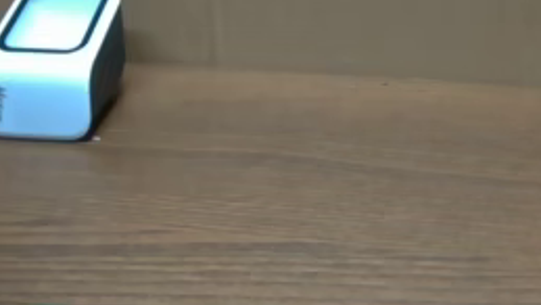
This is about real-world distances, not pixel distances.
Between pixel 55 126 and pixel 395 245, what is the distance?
270 millimetres

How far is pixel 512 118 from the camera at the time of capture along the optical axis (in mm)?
547

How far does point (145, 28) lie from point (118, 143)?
0.542 feet

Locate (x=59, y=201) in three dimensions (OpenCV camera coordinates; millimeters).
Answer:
(-137, 31, 455)

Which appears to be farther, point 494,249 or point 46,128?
point 46,128

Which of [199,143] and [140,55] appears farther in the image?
[140,55]

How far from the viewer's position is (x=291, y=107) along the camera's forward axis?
0.569m

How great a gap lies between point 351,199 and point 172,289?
135 mm

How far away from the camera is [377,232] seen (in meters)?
0.420

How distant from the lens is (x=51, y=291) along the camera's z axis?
15.03 inches

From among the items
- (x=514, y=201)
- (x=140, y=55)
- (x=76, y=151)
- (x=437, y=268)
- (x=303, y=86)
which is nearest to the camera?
(x=437, y=268)

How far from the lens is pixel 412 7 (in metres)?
0.585

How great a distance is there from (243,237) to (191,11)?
0.283 meters

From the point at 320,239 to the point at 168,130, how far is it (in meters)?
0.180

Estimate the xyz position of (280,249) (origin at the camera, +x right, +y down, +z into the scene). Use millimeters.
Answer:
(7, 57, 408)

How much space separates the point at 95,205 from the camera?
0.452 meters

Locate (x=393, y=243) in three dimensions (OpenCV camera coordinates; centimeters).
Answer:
(7.5, 5.4, 40.9)

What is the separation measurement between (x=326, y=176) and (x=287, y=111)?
0.105m

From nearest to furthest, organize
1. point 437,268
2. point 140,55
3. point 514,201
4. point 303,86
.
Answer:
1. point 437,268
2. point 514,201
3. point 303,86
4. point 140,55

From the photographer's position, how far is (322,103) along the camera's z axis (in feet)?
1.889

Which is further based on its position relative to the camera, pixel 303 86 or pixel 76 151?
pixel 303 86

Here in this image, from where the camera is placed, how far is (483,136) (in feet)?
1.704

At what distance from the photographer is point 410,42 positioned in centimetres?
60.2
